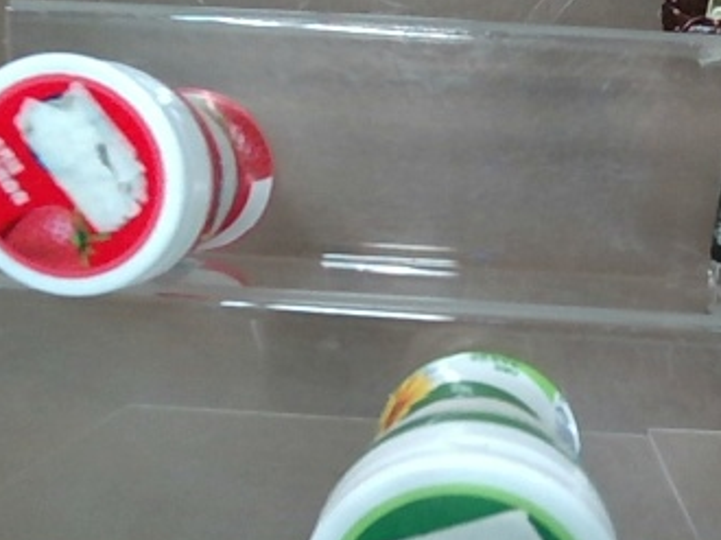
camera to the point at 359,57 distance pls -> 285 mm
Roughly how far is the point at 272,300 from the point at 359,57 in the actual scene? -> 101 mm
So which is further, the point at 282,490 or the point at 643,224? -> the point at 643,224
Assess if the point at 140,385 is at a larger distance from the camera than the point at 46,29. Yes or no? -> no
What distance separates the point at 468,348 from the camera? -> 219 mm
